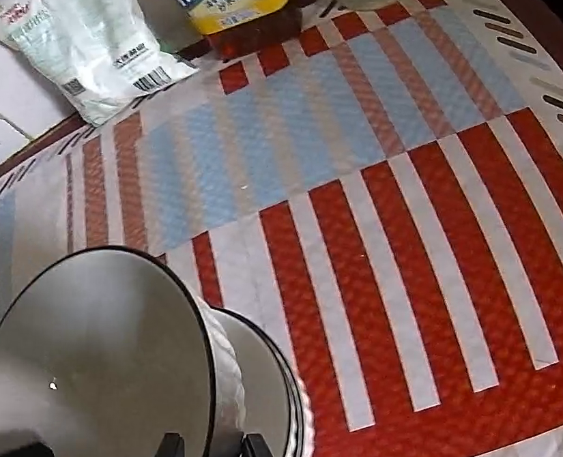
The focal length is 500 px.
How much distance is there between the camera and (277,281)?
291 millimetres

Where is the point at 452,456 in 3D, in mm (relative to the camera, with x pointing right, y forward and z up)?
(86, 214, -104)

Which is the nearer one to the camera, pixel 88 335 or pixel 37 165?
pixel 88 335

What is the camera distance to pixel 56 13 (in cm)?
34.6

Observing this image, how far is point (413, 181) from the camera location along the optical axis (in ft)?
0.946

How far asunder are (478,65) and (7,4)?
1.147ft

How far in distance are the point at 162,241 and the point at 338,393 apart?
15.9 centimetres

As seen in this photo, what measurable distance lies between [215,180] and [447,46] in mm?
187

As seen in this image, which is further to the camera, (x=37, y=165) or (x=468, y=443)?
(x=37, y=165)

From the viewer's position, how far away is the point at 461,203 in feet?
0.889

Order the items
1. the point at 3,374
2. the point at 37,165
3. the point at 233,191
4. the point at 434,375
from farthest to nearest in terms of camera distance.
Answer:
the point at 37,165 → the point at 233,191 → the point at 434,375 → the point at 3,374

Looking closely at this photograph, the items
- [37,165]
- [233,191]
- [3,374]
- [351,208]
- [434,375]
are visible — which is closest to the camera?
[3,374]

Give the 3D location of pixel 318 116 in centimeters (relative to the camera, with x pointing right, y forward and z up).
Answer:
(2.6, 33.4, 7.5)

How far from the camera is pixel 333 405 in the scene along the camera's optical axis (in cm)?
24.7

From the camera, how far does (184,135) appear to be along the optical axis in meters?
0.371

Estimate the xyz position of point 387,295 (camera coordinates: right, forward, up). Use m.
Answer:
(0.057, 0.264, -0.034)

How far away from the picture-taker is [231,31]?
0.364m

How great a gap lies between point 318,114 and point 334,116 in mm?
12

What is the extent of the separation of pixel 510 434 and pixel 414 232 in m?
0.118

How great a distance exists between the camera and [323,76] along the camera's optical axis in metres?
0.348

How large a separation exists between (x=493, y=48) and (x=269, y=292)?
0.740 feet

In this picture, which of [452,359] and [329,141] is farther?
[329,141]

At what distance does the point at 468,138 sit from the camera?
28.7 cm
